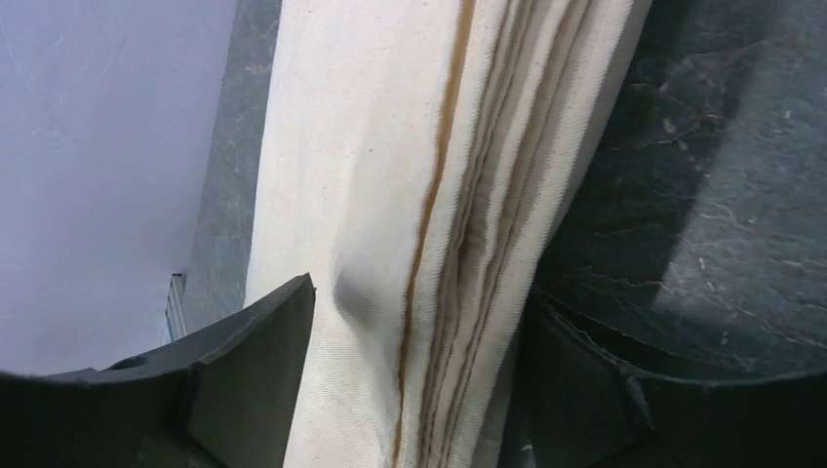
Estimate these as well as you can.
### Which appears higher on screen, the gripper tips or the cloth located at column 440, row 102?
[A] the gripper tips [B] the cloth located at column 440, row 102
[B] the cloth located at column 440, row 102

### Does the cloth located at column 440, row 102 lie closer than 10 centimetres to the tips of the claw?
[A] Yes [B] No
[A] Yes

